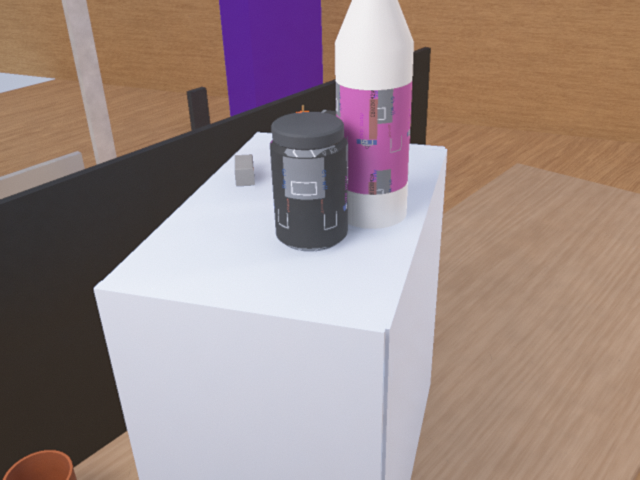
Which of the jar at (309, 180) and point (424, 399) is at the front, depth-wise?
[A] the jar at (309, 180) [B] point (424, 399)

[A] the jar at (309, 180)

Next, the distance between the block at (244, 170) and the jar at (309, 180).
[A] 0.07 m [B] 0.09 m [C] 0.20 m [D] 0.14 m

[C] 0.20 m

Depth to point (446, 310), please.
[A] 5.15 m [B] 2.56 m [C] 1.27 m [D] 10.36 m

[C] 1.27 m

distance camera point (601, 158)
[A] 7.45 m [B] 3.52 m [C] 1.67 m

[B] 3.52 m

Tell me which of point (230, 56) and the block at (244, 170) sits nearer to the lens.
[A] the block at (244, 170) [B] point (230, 56)

[A] the block at (244, 170)

What depth does the camera see point (161, 105) at?
[A] 12.35 m [B] 4.56 m [C] 7.50 m [D] 20.32 m

[B] 4.56 m

Estimate depth: point (136, 294).
[A] 0.14 m [B] 0.60 m [C] 0.29 m

[B] 0.60 m

Point (550, 30) is how far from the camera?
[A] 3.61 m [B] 11.90 m [C] 6.55 m [D] 1.99 m

[A] 3.61 m

